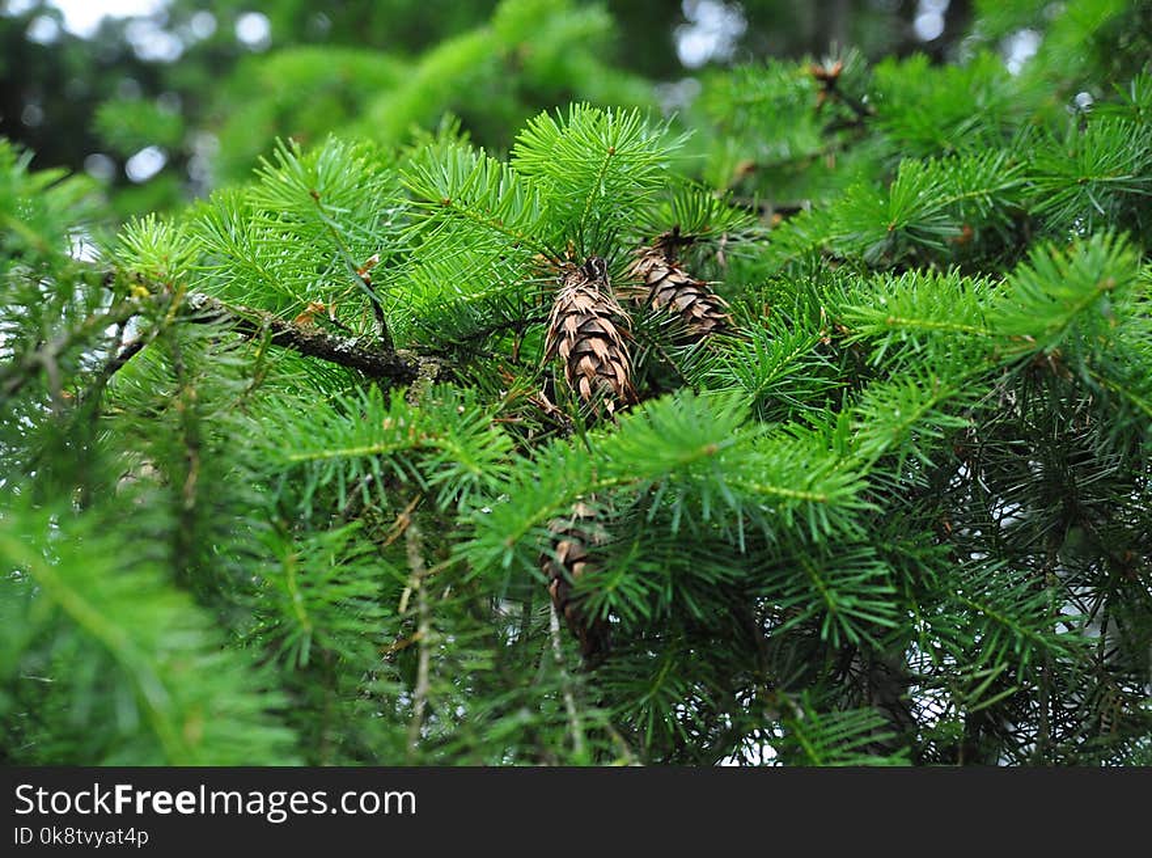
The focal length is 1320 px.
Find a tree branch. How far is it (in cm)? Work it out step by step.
Location: (308, 341)
Edges: (187, 301), (415, 372)
Size in the image = √((415 - 187)² + (372 - 301)²) = 239 px
True size ≈ 10.1 cm
Depth = focal length · true size / size in the image = 1320 · 10.1 / 239 = 55.8 cm
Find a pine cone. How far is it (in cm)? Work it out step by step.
Location: (592, 338)
Edges: (576, 269), (609, 414)
Size in the image = √((609 - 576)² + (414 - 269)²) = 149 px
True size ≈ 6.3 cm
Depth = focal length · true size / size in the image = 1320 · 6.3 / 149 = 55.8 cm
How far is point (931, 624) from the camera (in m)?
0.529
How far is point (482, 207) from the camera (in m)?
0.587
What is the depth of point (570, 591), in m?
0.499
